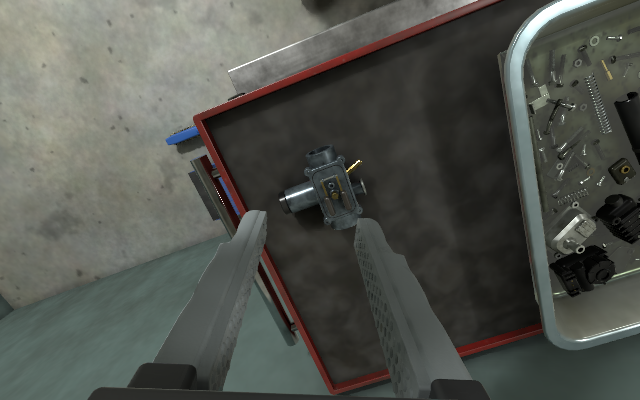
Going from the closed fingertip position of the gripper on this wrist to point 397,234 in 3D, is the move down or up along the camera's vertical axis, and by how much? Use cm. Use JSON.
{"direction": "down", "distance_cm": 3.0}

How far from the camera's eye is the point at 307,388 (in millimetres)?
545

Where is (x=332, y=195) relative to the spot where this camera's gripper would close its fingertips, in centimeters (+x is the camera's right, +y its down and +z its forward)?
(1.8, -2.0, 16.4)

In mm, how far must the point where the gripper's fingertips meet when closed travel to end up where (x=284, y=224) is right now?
237

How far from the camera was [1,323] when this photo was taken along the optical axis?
56.89 inches

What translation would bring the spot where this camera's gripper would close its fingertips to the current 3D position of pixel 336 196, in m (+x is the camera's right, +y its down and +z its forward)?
(0.022, -0.019, 0.165)

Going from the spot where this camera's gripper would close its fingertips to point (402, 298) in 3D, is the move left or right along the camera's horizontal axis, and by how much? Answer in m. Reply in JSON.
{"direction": "right", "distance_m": 0.032}

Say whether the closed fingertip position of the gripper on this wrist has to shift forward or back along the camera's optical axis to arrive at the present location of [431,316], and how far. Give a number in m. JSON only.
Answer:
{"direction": "back", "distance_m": 0.072}

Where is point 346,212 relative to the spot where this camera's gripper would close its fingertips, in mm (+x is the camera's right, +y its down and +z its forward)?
(35, -1, 187)

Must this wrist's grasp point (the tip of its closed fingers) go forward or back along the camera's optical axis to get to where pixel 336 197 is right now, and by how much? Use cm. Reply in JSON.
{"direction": "forward", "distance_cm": 16.5}

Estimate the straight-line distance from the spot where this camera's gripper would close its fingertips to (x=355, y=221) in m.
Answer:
0.201

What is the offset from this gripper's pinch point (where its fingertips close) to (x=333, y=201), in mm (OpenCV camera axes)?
(20, -14, 182)

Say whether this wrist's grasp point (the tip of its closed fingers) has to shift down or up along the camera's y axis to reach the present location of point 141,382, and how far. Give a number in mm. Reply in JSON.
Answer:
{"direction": "down", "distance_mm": 22}

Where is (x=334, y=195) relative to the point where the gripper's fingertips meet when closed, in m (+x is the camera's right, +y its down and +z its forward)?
(0.020, -0.020, 0.164)

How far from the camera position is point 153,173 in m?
1.348

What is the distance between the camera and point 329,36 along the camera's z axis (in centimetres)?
35.7

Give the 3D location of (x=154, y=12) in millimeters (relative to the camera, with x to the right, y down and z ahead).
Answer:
(-610, -691, 1143)
